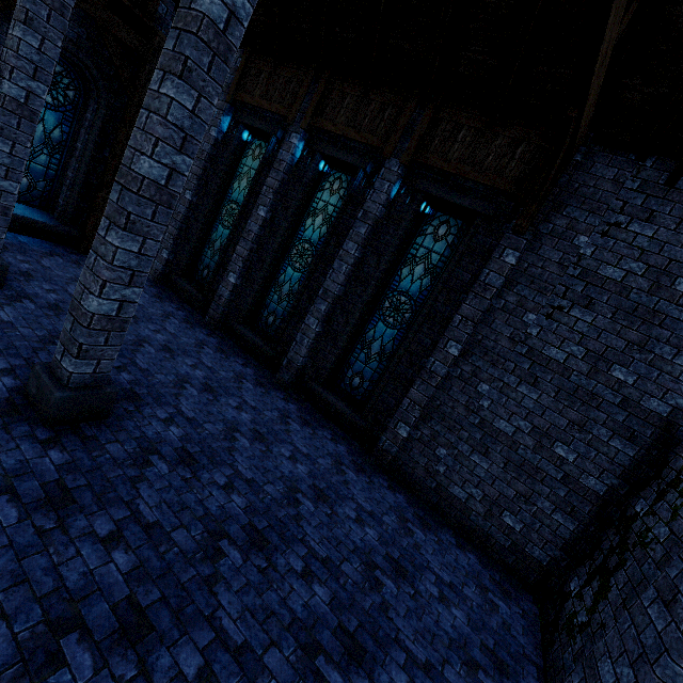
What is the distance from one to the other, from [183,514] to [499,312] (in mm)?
5891

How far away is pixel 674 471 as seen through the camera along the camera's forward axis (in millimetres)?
4613

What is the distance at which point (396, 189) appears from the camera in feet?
24.7

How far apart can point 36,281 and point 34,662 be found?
291 inches

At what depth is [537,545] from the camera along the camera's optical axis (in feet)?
19.3

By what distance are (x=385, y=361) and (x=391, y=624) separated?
475cm

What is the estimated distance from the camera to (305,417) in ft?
25.0

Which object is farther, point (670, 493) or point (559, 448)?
point (559, 448)

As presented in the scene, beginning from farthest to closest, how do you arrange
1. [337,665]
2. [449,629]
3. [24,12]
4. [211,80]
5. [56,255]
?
1. [56,255]
2. [24,12]
3. [449,629]
4. [211,80]
5. [337,665]

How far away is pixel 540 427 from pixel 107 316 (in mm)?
6747

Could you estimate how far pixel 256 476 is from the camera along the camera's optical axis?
5.12 metres

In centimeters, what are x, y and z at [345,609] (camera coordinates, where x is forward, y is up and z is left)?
(386, -304, -4)

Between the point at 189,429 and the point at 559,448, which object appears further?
the point at 559,448

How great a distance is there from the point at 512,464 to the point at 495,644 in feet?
8.59

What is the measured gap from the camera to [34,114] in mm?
5531

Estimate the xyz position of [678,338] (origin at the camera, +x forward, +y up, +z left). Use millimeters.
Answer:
(5168, 40, -5095)

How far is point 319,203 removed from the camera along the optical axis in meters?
8.75

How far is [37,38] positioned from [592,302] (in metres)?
9.61

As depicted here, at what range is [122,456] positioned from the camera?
426 centimetres

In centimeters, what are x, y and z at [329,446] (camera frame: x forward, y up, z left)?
(698, -215, 25)

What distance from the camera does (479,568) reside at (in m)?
5.77

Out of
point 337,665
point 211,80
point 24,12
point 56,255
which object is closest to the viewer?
point 337,665

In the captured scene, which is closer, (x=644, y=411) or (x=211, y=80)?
(x=211, y=80)
